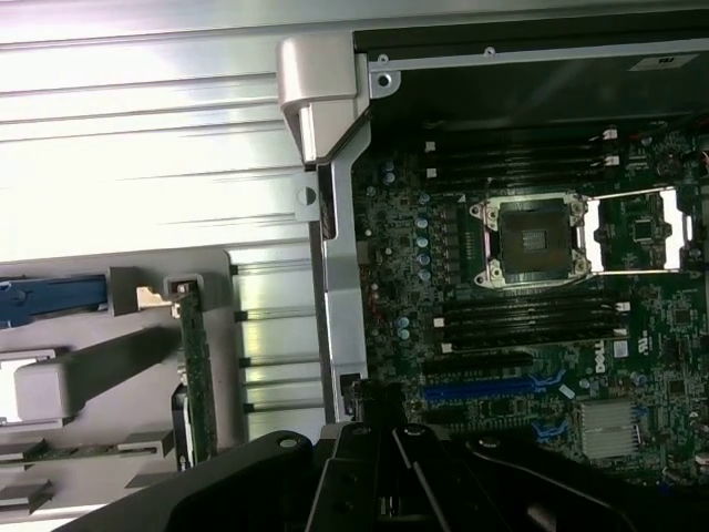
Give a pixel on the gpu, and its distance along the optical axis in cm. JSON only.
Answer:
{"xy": [198, 377], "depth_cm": 31.1}

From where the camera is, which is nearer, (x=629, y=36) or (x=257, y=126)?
(x=629, y=36)

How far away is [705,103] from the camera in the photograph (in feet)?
1.054

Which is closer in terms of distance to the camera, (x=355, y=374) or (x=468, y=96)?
(x=355, y=374)

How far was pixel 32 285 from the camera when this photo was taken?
0.253m

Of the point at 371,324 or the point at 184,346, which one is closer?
the point at 184,346

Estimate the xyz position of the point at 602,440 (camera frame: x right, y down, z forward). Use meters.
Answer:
(0.203, 0.138, 0.353)

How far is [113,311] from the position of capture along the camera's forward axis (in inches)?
12.75

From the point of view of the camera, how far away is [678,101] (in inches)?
12.28

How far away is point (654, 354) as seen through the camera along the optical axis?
358 millimetres

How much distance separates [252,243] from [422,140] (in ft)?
0.536

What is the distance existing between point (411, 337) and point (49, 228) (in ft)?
1.047

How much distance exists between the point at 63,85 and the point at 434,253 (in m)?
0.341

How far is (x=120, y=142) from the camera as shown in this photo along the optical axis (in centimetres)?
36.5

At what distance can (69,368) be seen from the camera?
0.230 metres

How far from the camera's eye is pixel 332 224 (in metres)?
0.217

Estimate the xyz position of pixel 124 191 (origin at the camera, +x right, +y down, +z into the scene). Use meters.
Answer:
(-0.194, -0.068, 0.367)

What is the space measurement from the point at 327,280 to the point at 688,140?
1.131 ft

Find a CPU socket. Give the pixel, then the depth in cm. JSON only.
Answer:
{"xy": [537, 235], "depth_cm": 35.1}
